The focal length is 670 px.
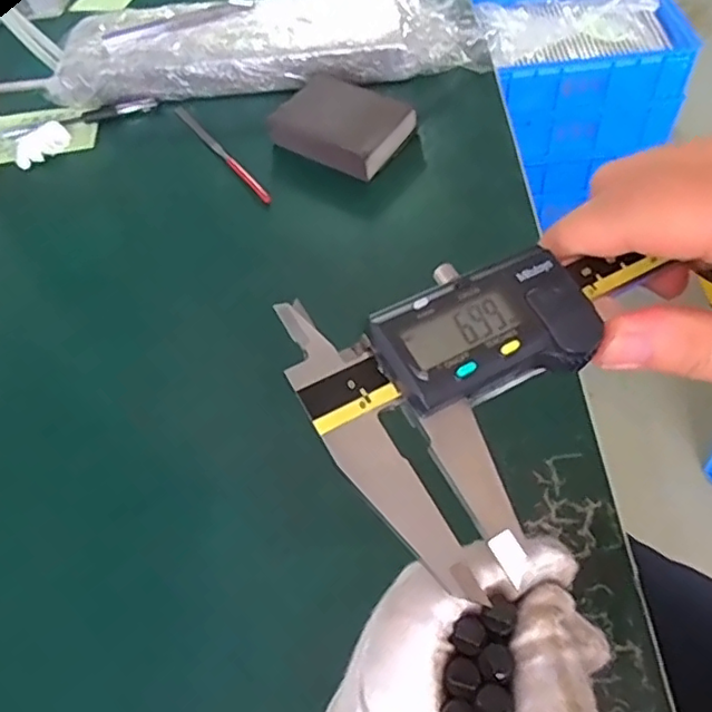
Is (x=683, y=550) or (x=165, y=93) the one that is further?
(x=683, y=550)

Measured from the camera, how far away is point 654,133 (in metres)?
1.223

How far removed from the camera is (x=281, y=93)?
22.47 inches

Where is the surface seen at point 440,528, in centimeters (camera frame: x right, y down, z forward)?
(1.9, 3.9, 15.3)

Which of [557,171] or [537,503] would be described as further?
[557,171]

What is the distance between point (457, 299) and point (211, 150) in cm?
41.6

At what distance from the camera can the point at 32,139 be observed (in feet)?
1.781

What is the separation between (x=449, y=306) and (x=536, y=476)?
207mm

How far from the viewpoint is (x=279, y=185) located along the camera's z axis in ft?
1.651

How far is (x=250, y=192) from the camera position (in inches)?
19.82

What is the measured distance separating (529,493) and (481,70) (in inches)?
14.80

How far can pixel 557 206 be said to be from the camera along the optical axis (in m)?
1.328

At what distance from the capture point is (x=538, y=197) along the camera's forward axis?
1337 mm

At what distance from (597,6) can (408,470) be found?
50.46 inches

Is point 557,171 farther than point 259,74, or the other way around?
point 557,171

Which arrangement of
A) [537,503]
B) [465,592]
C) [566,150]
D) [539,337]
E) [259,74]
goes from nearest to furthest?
[465,592]
[539,337]
[537,503]
[259,74]
[566,150]

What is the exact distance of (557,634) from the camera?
152mm

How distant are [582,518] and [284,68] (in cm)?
42.3

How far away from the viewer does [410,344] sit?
0.166 metres

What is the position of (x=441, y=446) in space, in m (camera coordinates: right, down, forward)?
(0.021, 0.022, 0.162)

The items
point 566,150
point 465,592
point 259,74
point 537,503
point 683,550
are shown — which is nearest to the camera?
point 465,592

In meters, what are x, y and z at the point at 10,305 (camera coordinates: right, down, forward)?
(-0.282, -0.041, 0.555)

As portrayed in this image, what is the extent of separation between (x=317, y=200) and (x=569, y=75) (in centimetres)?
81.5
